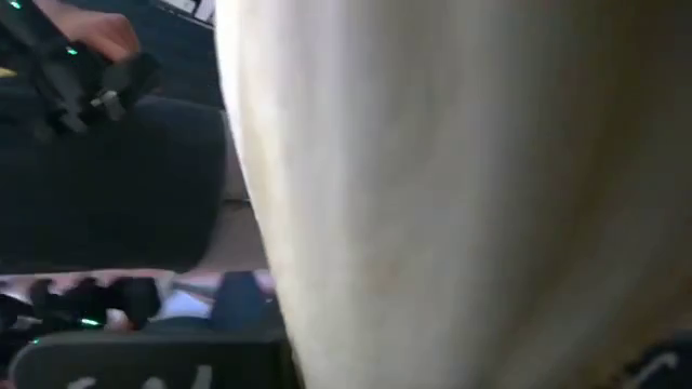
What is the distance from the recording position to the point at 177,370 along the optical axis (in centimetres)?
3.6

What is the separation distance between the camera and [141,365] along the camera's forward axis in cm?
3.5

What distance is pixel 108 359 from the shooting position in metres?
0.035

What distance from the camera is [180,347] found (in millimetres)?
35

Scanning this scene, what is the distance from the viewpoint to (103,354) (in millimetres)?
35

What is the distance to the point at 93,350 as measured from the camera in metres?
0.035

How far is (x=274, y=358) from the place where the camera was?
3.8cm

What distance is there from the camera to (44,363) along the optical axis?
35 mm

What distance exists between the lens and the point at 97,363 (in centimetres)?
3.5
